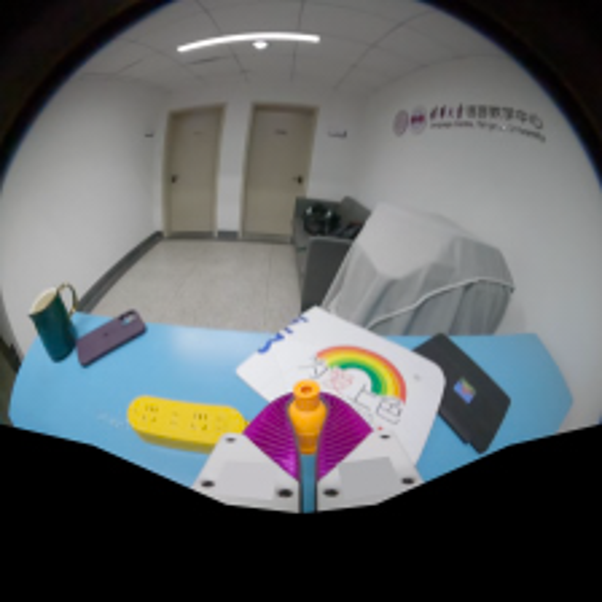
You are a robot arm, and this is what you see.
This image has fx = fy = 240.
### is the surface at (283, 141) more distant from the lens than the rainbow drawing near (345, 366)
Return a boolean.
true

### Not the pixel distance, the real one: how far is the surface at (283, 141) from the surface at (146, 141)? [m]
1.98 meters

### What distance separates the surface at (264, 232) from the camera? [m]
3.42 meters

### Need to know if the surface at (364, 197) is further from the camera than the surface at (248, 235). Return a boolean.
false

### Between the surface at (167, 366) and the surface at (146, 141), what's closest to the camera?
the surface at (167, 366)

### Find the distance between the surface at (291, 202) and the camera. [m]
3.23 meters

